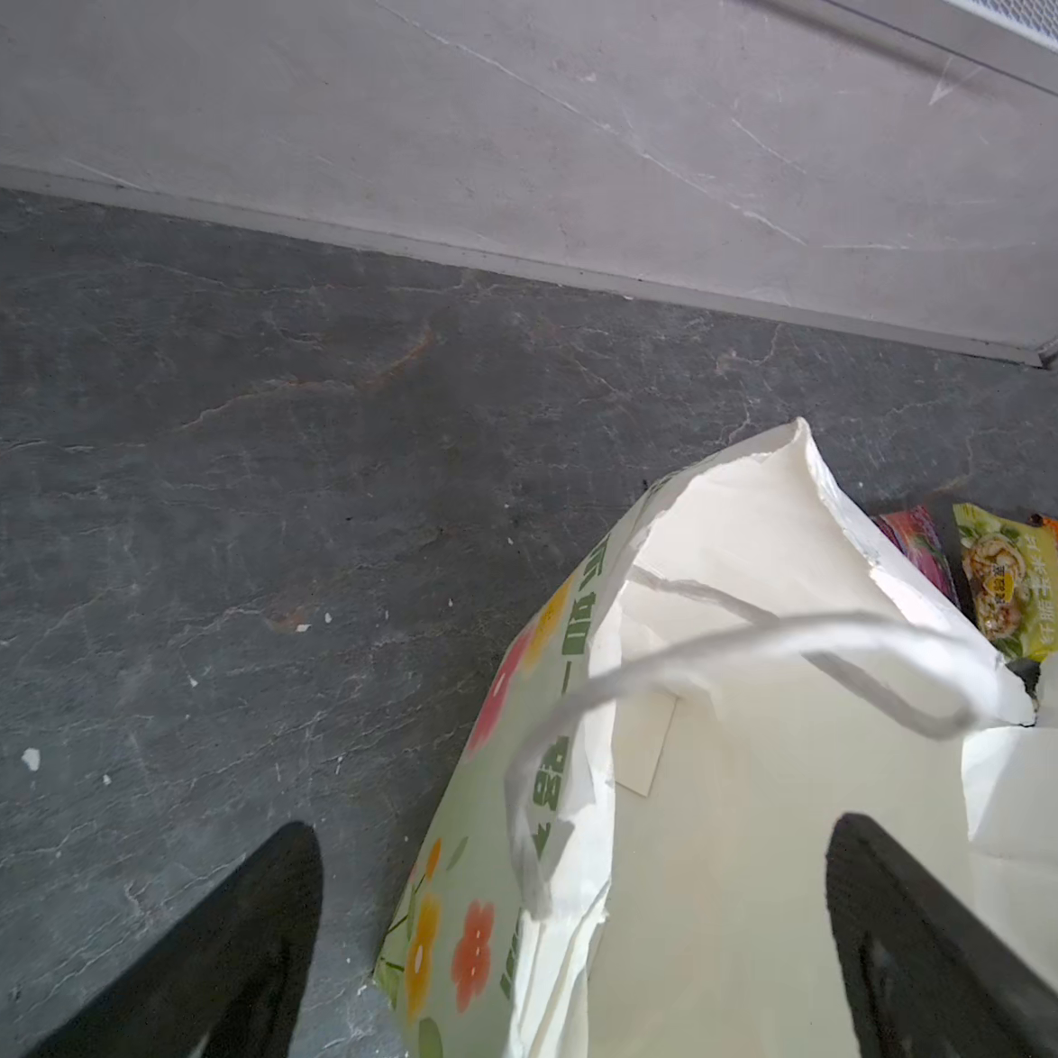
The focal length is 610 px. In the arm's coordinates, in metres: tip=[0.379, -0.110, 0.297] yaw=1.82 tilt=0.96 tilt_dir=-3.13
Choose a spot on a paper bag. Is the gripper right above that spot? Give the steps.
Paper bag: at (587, 869)
Where the gripper would land: (406, 837)
Gap right in the image ≈ 0.017 m
Gap up in the image ≈ -0.003 m
Image right, in the arm's axes = (cos(yaw), sin(yaw)) = (cos(1.82), sin(1.82)) = (-0.247, 0.969)
Image up, in the arm's axes = (-sin(yaw), cos(yaw)) = (-0.969, -0.247)
Move = gap right × image right + gap up × image up = 0.017 × (-0.247, 0.969) + (-0.003) × (-0.969, -0.247) = (-0.001, 0.017) m
Target = tip + move = (0.379, -0.110) + (-0.001, 0.017) = (0.378, -0.093) m
Length of the move = √((-0.001)² + 0.017²) = 0.017 m
Lined up (within 0.02 m)? 0.017 < 0.02, so yes
